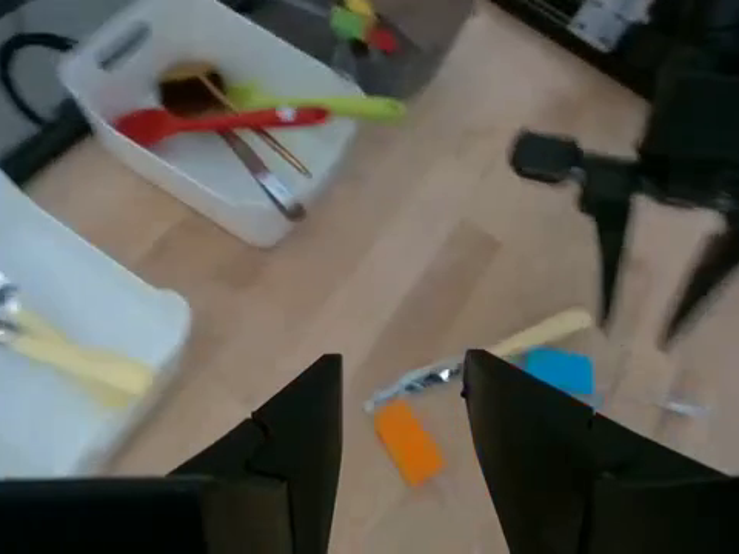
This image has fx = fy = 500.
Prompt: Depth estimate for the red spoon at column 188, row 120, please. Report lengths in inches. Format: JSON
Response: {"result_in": 15.4}

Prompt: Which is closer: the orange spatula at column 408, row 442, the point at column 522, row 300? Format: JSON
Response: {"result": "orange spatula at column 408, row 442"}

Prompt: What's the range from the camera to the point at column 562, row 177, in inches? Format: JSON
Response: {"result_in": 11.6}

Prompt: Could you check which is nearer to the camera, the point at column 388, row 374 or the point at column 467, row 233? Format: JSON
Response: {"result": "point at column 388, row 374"}

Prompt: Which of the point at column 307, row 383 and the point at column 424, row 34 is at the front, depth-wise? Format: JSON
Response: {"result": "point at column 307, row 383"}

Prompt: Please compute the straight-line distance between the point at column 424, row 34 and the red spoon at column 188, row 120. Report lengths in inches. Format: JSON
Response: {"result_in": 10.7}

